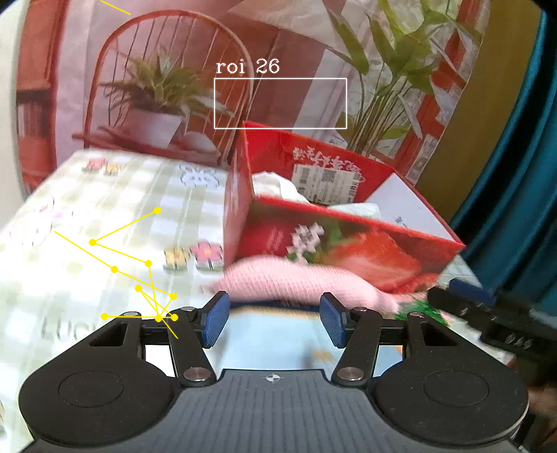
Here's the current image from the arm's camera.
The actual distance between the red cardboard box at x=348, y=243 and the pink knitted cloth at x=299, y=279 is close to seven centimetres.
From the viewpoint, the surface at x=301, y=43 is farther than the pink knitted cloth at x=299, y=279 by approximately twenty-three centimetres.
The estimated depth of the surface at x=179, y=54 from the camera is forty-three centimetres.
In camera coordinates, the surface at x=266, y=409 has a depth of five centimetres.
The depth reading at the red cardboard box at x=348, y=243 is twenty-five centimetres.
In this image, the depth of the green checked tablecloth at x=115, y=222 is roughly thirty centimetres.
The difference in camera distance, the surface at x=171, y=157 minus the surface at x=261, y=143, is nineteen centimetres.
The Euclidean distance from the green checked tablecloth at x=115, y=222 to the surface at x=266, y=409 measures thirty-three centimetres.
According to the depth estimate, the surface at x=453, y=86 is forty-seven centimetres from the camera.
